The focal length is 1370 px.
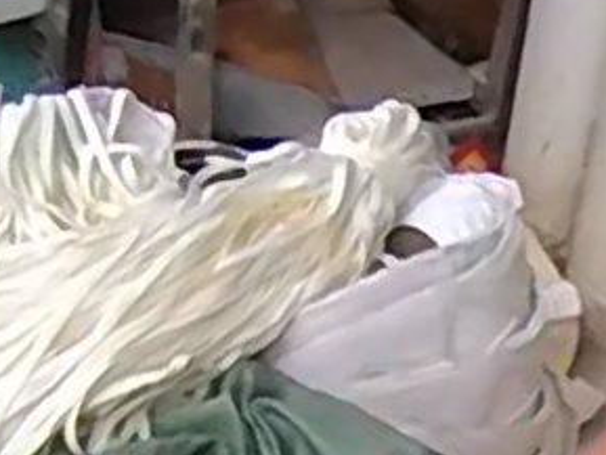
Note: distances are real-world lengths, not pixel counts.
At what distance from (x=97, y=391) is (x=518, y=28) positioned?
656mm

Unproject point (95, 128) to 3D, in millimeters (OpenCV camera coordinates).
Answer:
(-131, -63, 857)

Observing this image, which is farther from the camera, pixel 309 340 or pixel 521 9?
pixel 521 9

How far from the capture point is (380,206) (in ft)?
2.95

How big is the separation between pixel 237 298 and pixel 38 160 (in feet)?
0.51

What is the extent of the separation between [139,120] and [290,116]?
0.36 meters

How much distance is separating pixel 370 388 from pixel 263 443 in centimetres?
9.1

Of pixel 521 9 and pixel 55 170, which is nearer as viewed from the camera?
pixel 55 170

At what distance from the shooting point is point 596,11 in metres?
1.16

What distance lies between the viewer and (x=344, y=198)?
2.904ft

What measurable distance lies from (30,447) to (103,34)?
54.9 centimetres

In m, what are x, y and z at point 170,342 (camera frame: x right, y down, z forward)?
(-0.074, 0.065, 0.763)

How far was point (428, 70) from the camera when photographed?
4.578ft

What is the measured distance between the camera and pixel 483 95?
134.9cm

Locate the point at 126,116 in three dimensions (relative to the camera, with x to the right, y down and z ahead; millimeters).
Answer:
(-113, -72, 874)

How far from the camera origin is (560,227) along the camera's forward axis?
4.016 ft

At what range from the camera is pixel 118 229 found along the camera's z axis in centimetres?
79.8

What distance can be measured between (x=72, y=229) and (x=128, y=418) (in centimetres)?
12.3

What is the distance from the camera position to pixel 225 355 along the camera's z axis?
2.557ft

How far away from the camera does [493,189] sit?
0.89 metres
